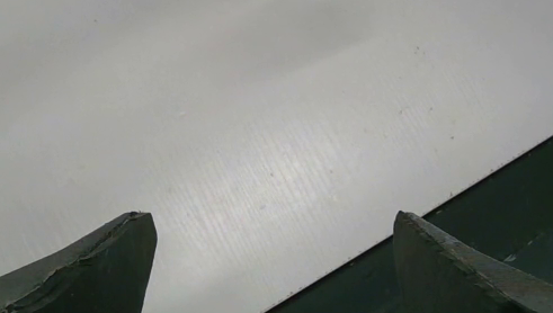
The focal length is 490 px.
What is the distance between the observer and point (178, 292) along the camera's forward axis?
0.33 meters

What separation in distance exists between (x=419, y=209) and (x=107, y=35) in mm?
269

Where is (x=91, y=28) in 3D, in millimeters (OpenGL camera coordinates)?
(-133, 92, -352)

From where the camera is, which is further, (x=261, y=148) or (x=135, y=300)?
(x=261, y=148)

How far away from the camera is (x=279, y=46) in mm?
383

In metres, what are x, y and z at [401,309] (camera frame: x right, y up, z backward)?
(0.094, -0.115, -0.365)

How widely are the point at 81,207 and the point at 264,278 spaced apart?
0.439ft

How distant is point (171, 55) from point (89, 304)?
0.931ft

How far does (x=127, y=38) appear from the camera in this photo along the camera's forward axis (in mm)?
357

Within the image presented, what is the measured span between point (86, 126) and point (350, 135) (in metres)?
0.20

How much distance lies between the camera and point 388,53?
1.331 feet

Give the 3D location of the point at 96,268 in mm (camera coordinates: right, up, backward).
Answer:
(-39, -24, -104)

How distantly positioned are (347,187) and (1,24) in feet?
0.90

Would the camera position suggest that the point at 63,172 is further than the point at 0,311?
Yes

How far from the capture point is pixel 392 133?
39.1 cm

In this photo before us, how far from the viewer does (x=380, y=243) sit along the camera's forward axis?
1.221ft

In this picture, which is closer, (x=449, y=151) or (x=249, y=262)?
(x=249, y=262)

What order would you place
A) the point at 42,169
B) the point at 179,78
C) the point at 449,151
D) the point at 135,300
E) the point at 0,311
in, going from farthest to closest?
the point at 449,151
the point at 179,78
the point at 42,169
the point at 135,300
the point at 0,311

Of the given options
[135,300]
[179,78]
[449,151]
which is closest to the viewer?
[135,300]

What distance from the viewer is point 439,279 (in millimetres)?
108

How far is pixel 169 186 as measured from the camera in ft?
1.12

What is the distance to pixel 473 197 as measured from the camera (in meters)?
0.40

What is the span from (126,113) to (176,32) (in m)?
0.07
